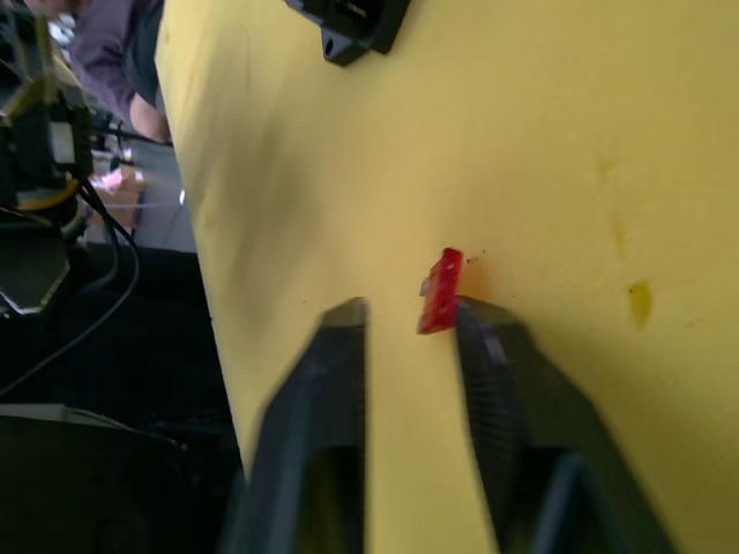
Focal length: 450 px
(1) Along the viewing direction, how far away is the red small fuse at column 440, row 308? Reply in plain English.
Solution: The depth of the red small fuse at column 440, row 308 is 9.8 cm.
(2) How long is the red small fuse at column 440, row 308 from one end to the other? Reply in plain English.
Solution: The real-world length of the red small fuse at column 440, row 308 comes to approximately 1.9 cm.
